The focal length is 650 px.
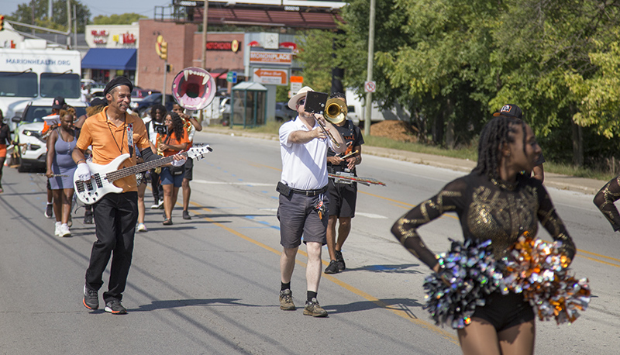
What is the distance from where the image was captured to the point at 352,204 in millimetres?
7602

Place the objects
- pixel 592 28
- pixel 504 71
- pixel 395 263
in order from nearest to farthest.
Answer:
pixel 395 263 < pixel 592 28 < pixel 504 71

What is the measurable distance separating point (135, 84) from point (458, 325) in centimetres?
6949

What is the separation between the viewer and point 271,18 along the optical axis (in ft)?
193

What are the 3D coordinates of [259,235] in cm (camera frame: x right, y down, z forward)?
(-77, 88, 991)

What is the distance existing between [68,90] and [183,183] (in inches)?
432

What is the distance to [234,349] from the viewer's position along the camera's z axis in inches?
199

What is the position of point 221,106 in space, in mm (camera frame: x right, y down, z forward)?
(-5750, -4595, 42125)

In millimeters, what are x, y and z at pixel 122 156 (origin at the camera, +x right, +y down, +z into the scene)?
(-1753, -199, 6062)

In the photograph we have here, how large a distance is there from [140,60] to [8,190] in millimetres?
56213

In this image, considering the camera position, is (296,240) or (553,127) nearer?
(296,240)

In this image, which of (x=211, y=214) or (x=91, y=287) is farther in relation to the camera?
(x=211, y=214)

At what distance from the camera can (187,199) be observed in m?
11.2

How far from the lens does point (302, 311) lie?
6.14 metres

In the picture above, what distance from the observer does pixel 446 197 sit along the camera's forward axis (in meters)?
3.27

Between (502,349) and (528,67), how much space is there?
1865cm

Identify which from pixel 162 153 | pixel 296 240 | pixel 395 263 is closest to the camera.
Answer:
pixel 296 240

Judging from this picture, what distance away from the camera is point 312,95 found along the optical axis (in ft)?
18.7

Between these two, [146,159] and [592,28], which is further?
[592,28]

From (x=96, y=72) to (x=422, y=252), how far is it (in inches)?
3017

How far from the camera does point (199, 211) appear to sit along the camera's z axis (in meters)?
12.1

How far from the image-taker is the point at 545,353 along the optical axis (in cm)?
514

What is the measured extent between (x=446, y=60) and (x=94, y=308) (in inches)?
861
